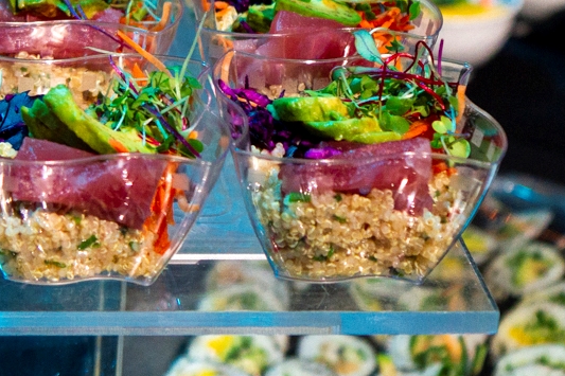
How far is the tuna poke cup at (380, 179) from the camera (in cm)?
143.5
